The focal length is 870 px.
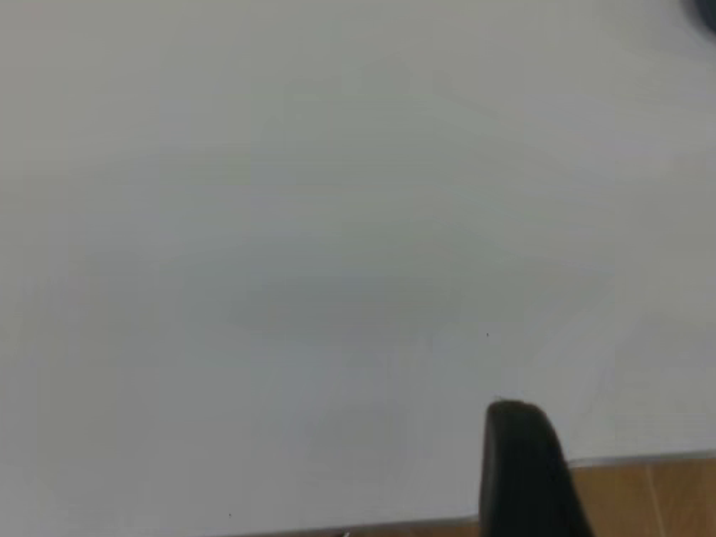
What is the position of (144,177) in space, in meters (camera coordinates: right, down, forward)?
(-0.128, -0.055, 0.524)

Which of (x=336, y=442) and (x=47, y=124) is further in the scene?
(x=47, y=124)

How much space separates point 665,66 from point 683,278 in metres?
0.15

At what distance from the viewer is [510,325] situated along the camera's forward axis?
48.3cm

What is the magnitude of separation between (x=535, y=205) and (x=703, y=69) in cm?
15.0

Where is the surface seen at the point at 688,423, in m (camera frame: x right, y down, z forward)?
(0.172, 0.081, 0.460)

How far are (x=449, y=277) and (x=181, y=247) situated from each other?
6.12 inches

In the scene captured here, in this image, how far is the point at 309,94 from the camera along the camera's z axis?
1.802 feet

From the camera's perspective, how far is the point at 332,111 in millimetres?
544

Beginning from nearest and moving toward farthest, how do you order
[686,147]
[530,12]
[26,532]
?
[26,532] → [686,147] → [530,12]

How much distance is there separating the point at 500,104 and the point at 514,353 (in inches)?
6.48

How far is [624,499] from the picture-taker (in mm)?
1419

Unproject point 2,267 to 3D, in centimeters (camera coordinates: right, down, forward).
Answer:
(-20.3, -0.1, 50.0)

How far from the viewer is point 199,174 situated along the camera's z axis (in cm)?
52.5

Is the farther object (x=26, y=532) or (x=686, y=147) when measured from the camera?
(x=686, y=147)

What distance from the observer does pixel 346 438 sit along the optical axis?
457mm

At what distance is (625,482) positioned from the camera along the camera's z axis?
142.9 centimetres

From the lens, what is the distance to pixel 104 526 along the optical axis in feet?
1.45

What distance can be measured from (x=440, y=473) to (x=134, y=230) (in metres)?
0.22

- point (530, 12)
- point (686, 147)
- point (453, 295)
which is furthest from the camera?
point (530, 12)

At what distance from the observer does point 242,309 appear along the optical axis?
1.601 ft

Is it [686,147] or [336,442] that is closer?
[336,442]

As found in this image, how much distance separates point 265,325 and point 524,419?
373mm
